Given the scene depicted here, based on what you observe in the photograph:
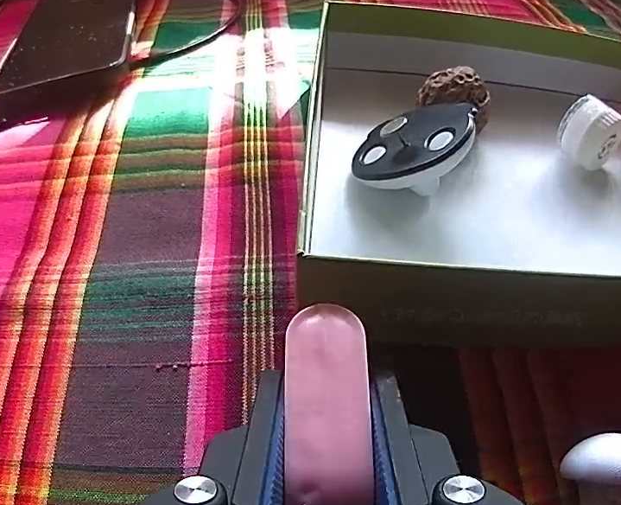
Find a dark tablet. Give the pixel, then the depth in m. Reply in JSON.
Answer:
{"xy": [71, 45], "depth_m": 0.244}

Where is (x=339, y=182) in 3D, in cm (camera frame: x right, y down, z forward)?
(1.0, -2.5, 18.8)

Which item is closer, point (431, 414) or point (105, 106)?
point (431, 414)

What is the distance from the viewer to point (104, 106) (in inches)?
8.84

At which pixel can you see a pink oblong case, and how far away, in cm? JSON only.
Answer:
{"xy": [326, 417], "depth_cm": 10.3}

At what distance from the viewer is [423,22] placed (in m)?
0.217

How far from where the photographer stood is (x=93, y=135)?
210 mm

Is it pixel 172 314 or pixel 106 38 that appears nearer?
pixel 172 314

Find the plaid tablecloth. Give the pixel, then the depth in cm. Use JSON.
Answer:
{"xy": [66, 313], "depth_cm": 15.4}

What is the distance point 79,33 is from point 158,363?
206 mm

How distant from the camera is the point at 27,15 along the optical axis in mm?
313

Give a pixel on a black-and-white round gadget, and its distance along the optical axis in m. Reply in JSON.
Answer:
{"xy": [416, 157], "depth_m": 0.165}

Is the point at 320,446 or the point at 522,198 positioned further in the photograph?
the point at 522,198

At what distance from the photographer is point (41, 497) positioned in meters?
0.116

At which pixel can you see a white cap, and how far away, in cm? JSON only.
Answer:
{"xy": [591, 131], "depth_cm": 18.1}

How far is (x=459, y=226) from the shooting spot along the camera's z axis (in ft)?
0.578

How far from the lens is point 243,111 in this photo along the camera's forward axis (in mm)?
219

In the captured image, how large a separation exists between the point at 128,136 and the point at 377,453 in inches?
6.68

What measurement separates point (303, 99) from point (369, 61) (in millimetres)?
38

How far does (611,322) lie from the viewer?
0.132m

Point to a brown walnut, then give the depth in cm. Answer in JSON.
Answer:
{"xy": [455, 90], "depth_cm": 18.5}

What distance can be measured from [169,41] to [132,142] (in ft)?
0.298

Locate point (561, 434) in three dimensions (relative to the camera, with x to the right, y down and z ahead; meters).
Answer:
(0.069, 0.050, 0.129)
